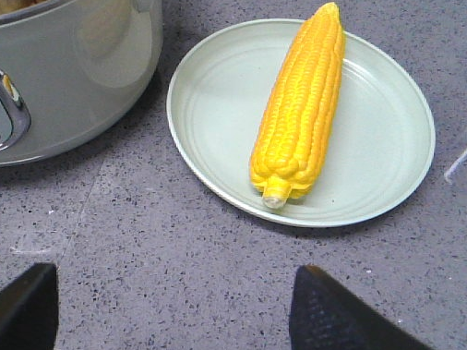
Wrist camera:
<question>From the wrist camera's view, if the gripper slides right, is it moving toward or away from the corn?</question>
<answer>toward</answer>
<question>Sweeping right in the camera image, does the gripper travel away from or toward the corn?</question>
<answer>toward</answer>
